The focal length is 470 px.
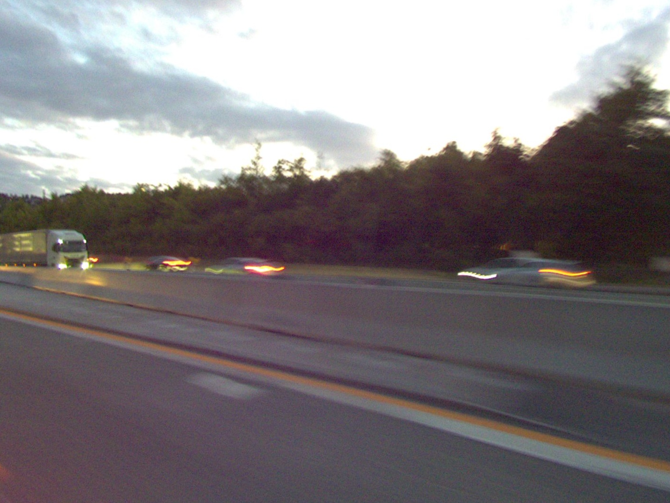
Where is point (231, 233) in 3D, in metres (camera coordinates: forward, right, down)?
(53.64, -11.97, -2.03)

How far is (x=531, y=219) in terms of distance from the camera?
33.5 m

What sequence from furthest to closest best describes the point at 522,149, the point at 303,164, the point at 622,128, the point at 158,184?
the point at 158,184 > the point at 303,164 > the point at 522,149 > the point at 622,128

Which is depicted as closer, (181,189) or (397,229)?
(397,229)

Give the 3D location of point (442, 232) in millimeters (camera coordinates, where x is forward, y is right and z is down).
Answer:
(37190, 8215, -1459)

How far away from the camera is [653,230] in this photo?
29795mm

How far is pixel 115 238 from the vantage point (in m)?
70.0

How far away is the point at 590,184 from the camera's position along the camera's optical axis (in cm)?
3002

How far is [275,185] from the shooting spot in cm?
6048

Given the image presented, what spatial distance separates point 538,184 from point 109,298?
105 ft

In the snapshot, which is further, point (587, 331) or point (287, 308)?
point (287, 308)

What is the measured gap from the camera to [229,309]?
8785mm

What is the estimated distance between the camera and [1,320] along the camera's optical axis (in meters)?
9.79

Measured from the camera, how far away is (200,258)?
176ft

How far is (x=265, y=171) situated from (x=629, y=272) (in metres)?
47.8

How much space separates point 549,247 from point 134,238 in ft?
189

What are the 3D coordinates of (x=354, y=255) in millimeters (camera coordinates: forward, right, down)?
(40985, 1612, 296)

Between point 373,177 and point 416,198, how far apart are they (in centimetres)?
524

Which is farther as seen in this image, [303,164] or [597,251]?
[303,164]

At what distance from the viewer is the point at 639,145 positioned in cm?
2973

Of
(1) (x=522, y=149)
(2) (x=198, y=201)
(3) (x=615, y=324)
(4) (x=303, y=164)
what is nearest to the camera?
(3) (x=615, y=324)

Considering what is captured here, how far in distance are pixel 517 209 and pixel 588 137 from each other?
19.7 feet

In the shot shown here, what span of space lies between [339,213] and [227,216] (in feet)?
67.7
